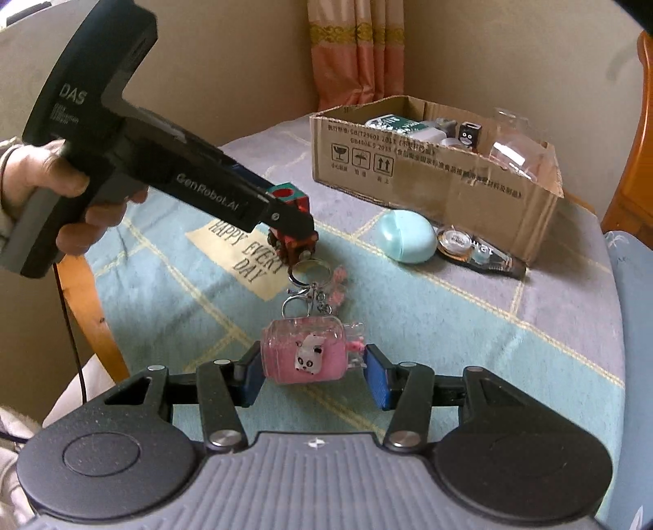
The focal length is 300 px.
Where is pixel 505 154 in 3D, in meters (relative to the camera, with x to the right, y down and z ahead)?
(0.188, -0.124, 0.239)

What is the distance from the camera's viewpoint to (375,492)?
1.65 inches

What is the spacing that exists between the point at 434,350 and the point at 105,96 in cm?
23.4

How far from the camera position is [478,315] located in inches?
7.74

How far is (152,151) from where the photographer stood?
0.11 metres

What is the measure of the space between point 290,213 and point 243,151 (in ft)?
0.91

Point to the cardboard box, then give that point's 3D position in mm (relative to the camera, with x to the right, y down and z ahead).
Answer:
[433,175], at (103, -90, 241)

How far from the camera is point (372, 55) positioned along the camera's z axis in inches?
22.80

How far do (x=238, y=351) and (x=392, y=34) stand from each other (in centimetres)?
83.3

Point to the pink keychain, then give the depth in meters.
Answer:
[310,355], 0.125 meters

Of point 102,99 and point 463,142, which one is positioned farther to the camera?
point 463,142

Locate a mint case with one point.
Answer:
(406,235)

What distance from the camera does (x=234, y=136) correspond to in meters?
0.66

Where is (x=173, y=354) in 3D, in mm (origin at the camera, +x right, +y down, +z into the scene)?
(-92, 49, 178)

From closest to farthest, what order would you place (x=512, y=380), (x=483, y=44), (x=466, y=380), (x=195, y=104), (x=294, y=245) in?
1. (x=466, y=380)
2. (x=512, y=380)
3. (x=294, y=245)
4. (x=195, y=104)
5. (x=483, y=44)

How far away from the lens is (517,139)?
0.24m

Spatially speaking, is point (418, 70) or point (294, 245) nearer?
point (294, 245)

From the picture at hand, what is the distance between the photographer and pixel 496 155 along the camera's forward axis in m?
0.24

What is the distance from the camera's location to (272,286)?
0.727 ft

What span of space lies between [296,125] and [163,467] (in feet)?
1.73
